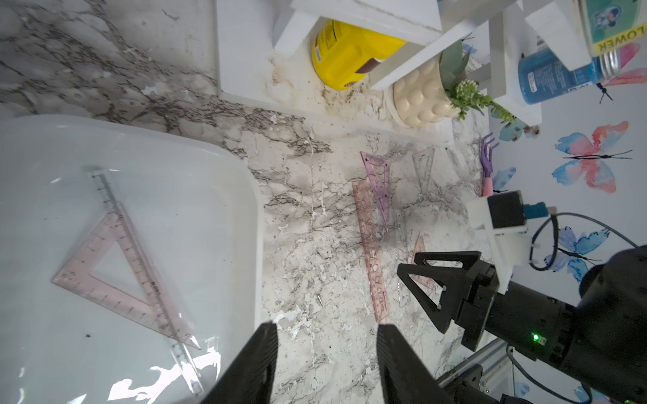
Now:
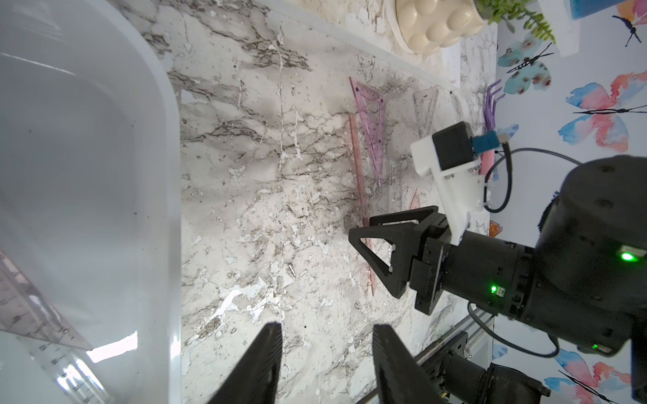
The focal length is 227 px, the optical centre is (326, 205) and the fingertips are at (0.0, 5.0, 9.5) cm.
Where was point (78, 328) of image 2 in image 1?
[193, 335]
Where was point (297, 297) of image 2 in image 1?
[324, 321]
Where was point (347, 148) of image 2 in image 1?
[360, 204]
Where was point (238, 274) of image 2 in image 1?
[282, 302]
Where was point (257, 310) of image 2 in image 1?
[295, 330]
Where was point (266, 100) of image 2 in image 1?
[302, 177]
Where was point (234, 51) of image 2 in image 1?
[283, 149]
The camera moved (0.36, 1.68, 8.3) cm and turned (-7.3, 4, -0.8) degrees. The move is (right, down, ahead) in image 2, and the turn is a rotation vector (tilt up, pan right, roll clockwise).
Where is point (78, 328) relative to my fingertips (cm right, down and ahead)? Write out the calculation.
Same point in image 1: (193, 335)
Lens distortion: small
With the camera's turn undone = (193, 335) rotated by (7.3, -4, 0.8) degrees = (178, 302)
Parallax in x = 178 - 78 = 100 px
Pixels from centre = 178 - 326 = -148 px
Depth = (focal length * move right - pixels from centre * move ahead) / parallax = (227 * 0.36 - (-148) * 8.3) / 100 = (81.72 - (-1228.4)) / 100 = 1310.12 / 100 = 13.1 cm
Right of the camera: about -14.4 cm
Down from the camera: about 6.6 cm
From the fingertips = (right, down, depth) - fingertips = (-14.4, 6.6, 13.1) - (0.0, 5.0, 9.5) = (-14.4, 1.6, 3.6) cm
Would the fingertips close on that exact spot? no
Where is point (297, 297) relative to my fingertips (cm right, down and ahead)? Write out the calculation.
Same point in image 1: (324, 321)
Lens distortion: small
With the camera's turn undone = (324, 321) rotated by (7.3, -4, 0.8) degrees = (307, 287)
Parallax in x = 307 - 297 = 10 px
Pixels from centre = 307 - 326 = -19 px
Depth = (focal length * move right - pixels from centre * move ahead) / parallax = (227 * 0.36 - (-19) * 8.3) / 10 = (81.72 - (-157.7)) / 10 = 239.42 / 10 = 23.9 cm
Right of the camera: about -3.0 cm
Down from the camera: about 9.0 cm
From the fingertips = (right, down, depth) - fingertips = (-3.0, 9.0, 23.9) - (0.0, 5.0, 9.5) = (-3.0, 4.0, 14.4) cm
Would the fingertips close on that exact spot? no
